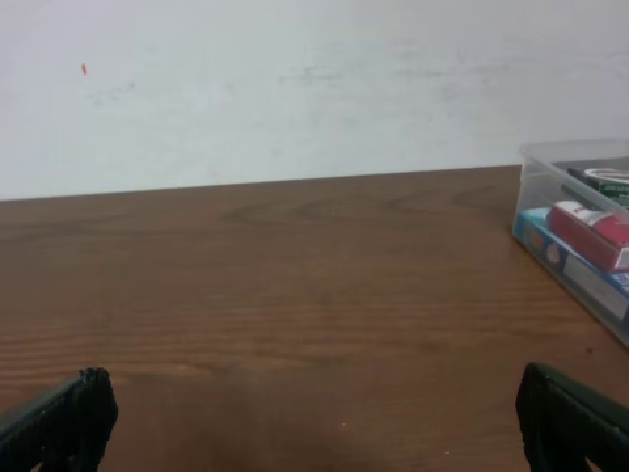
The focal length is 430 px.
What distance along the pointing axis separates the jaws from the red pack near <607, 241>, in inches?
9.5 inches
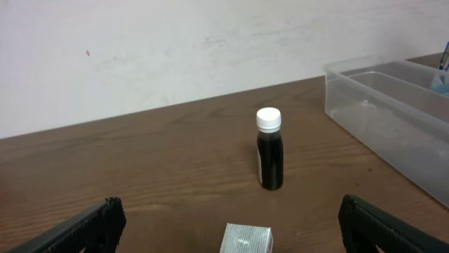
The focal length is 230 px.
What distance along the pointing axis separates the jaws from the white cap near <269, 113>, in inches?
7.4 inches
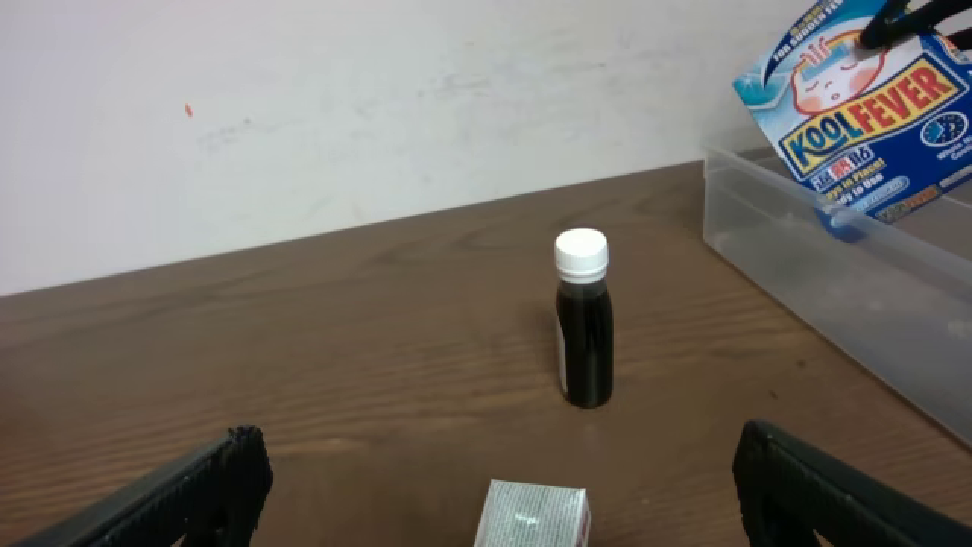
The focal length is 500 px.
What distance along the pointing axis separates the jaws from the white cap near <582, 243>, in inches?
7.3 inches
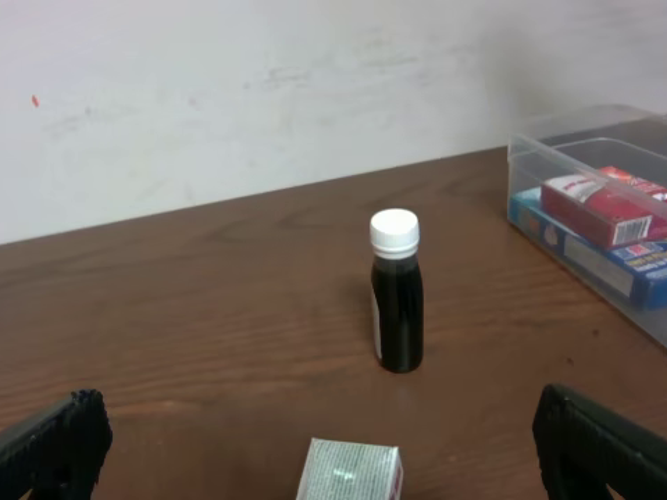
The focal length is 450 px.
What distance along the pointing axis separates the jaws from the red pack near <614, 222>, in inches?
9.1 inches
